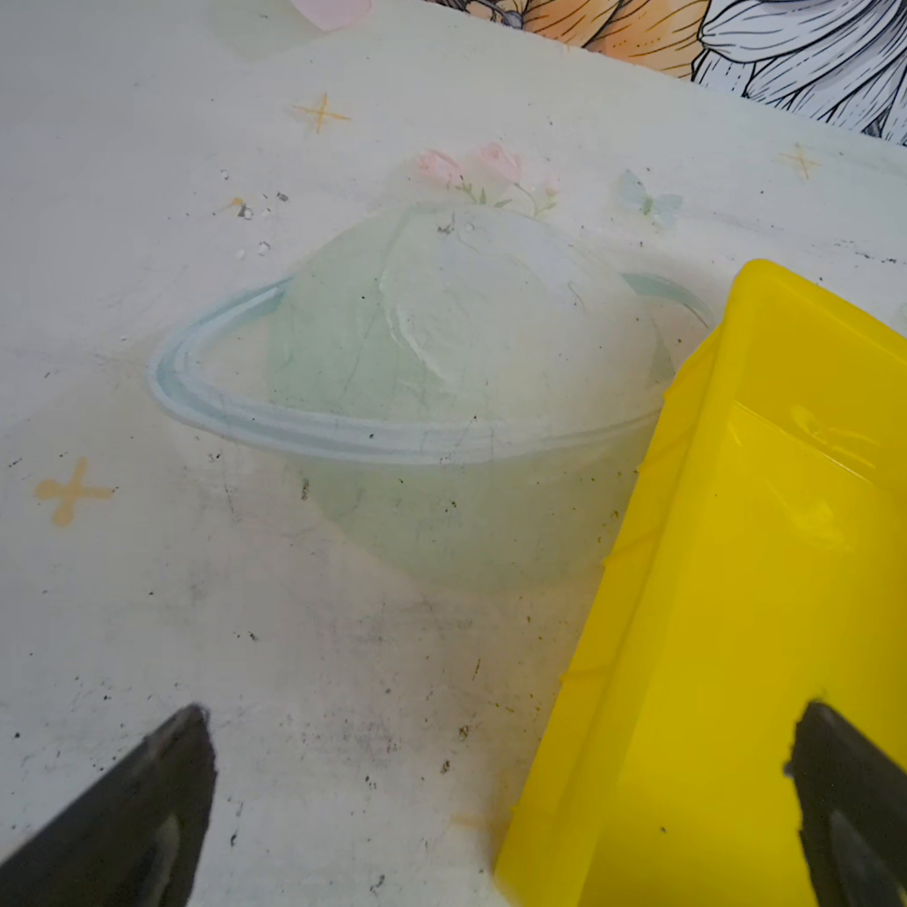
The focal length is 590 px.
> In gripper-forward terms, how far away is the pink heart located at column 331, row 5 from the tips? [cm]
That'd be 38.5 cm.
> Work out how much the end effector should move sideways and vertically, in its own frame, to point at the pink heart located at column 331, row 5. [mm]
It's 109 mm to the left and 134 mm up in the gripper's frame.
